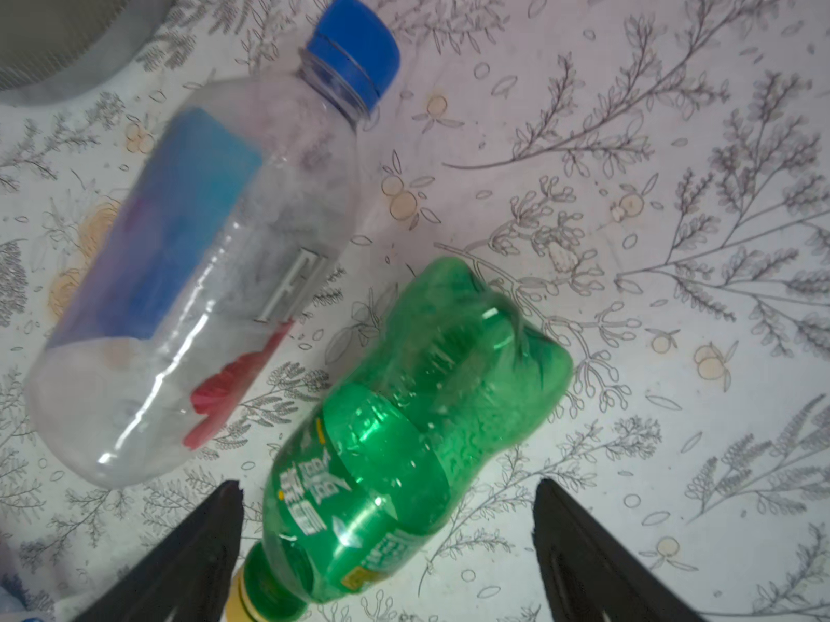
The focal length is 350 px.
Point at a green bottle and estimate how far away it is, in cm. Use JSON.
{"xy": [410, 431], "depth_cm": 10.4}
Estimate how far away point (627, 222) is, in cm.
14.5
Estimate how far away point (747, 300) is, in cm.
13.9
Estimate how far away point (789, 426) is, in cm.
14.0
